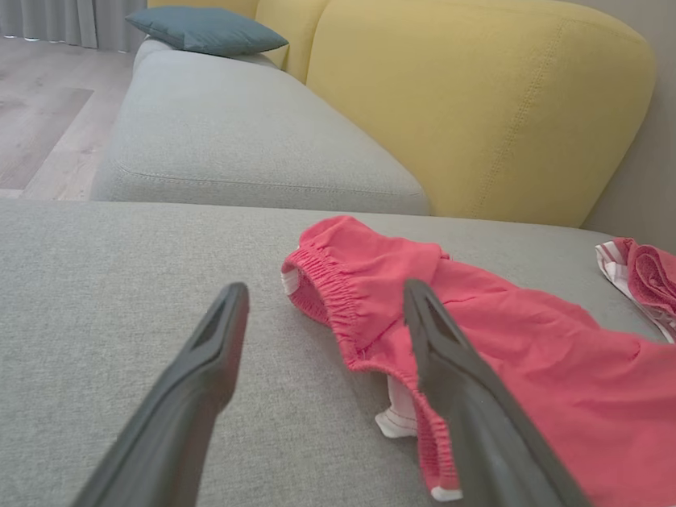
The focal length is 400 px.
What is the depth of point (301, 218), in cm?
43.2
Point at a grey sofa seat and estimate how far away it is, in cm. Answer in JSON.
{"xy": [6, 311], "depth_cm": 23.3}
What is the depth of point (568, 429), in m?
0.228
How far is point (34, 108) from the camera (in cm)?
161.7
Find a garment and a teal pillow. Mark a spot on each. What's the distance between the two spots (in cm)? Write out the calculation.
Garment: at (675, 421), depth ≈ 23.6 cm
Teal pillow: at (210, 31), depth ≈ 145.4 cm
Offset in the image plane ≈ 114.9 cm
Depth offset = 145.4 − 23.6 = 121.8 cm
Total distance = √(offset in the image plane² + depth offset²) = √(114.9² + 121.8²) = 167.4 cm
